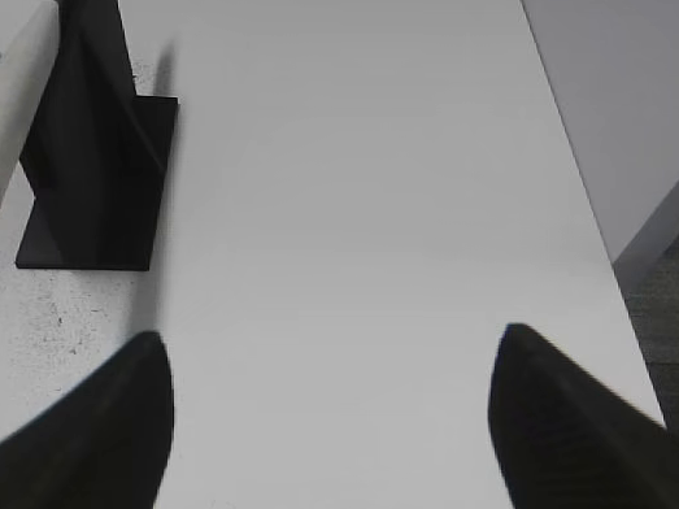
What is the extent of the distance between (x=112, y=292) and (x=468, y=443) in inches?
8.86

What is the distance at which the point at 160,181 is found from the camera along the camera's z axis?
434mm

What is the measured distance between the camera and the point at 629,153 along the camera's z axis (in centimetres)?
41.6

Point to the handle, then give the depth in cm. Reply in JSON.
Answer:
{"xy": [4, 103], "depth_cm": 26.6}

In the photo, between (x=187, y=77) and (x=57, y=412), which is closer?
(x=57, y=412)

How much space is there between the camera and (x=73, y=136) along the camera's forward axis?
0.335m

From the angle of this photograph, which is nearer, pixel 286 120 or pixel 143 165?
pixel 143 165

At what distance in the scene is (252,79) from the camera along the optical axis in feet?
1.673

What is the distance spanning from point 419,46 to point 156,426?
0.503 m

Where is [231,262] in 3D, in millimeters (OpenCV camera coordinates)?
(-69, 5, 406)

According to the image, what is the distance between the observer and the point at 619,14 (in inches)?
17.10

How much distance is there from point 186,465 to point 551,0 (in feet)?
1.537

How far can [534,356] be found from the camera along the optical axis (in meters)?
0.103

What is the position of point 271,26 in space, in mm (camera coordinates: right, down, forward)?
(-58, -197, 552)

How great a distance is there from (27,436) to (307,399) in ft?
0.925

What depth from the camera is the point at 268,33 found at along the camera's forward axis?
546 mm

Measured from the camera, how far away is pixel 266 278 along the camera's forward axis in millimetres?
401

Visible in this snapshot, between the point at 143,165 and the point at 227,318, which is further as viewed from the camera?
the point at 143,165
